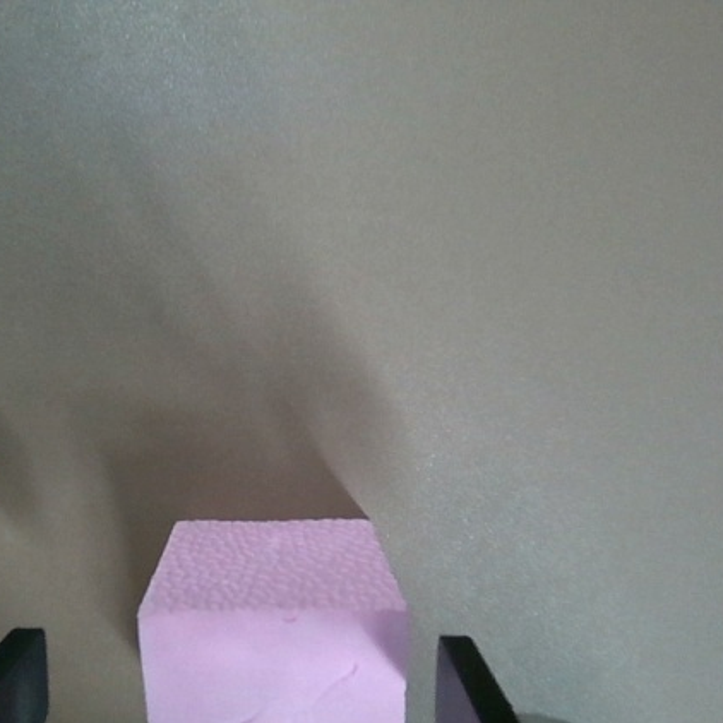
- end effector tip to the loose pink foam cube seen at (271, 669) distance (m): 0.02
